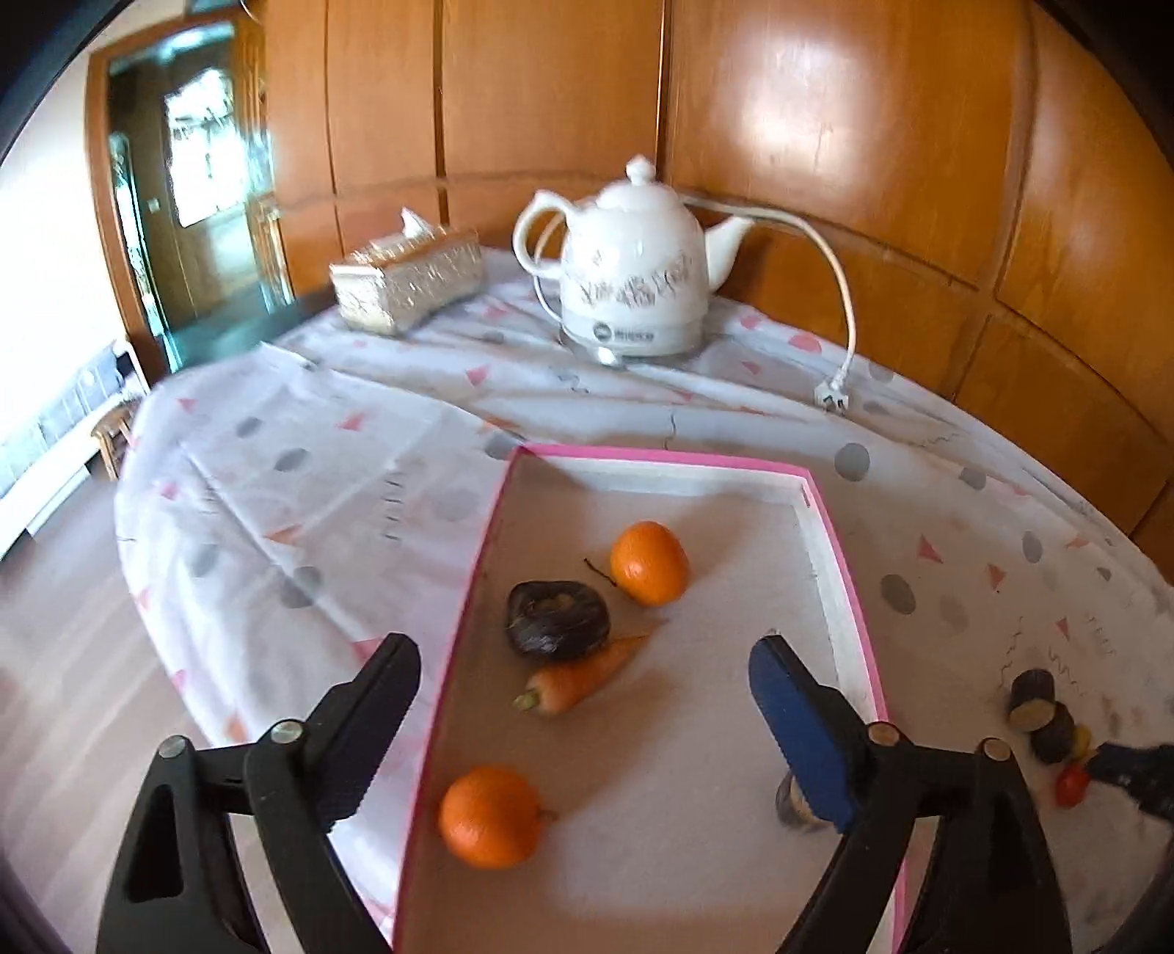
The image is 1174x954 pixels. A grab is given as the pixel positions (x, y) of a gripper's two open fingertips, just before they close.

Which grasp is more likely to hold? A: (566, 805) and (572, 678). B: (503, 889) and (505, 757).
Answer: B

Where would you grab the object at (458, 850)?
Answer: [[462, 885], [535, 758]]

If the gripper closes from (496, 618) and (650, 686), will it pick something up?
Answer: No

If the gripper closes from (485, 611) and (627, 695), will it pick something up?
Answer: No

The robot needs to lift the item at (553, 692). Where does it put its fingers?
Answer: [[490, 713], [612, 601]]

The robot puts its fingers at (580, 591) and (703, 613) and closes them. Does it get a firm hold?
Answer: No

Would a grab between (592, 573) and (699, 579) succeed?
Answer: Yes

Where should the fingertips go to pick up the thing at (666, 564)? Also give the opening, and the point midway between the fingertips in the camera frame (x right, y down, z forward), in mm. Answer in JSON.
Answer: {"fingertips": [[588, 566], [705, 589]], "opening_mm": 61, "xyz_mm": [32, 34, 227]}

